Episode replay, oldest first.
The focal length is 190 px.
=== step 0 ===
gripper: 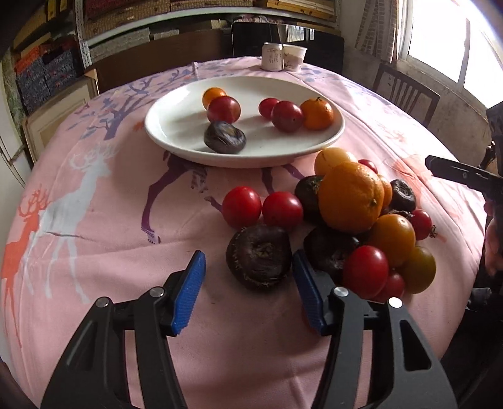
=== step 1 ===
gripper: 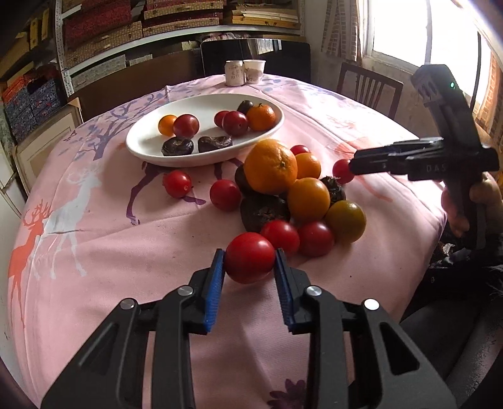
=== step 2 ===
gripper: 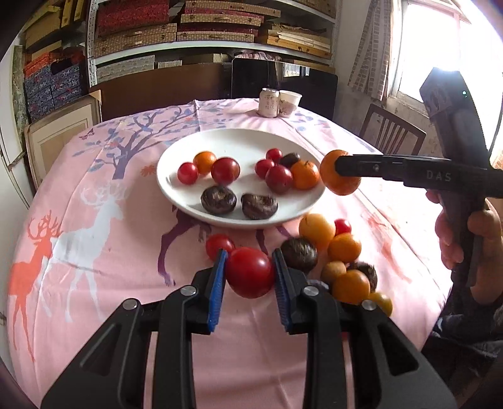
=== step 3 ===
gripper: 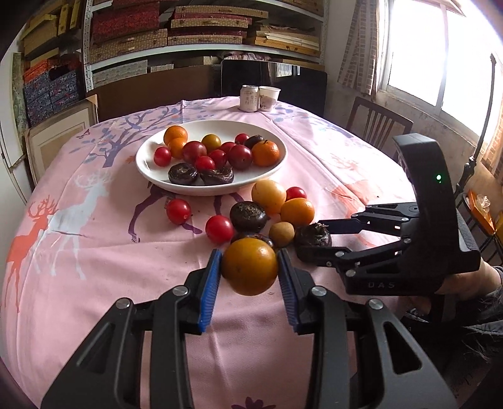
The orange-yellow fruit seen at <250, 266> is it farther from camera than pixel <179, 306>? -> Yep
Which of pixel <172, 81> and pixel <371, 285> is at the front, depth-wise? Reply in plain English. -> Pretty sure it's pixel <371, 285>.
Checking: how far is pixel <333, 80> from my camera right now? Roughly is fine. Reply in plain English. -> Looks like 134cm.
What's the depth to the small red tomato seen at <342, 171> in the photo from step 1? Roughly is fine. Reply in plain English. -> Roughly 20cm.
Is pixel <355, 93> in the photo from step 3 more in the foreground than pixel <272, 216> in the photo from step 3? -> Nope
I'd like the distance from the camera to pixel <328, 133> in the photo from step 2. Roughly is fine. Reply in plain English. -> Roughly 50cm from the viewpoint.
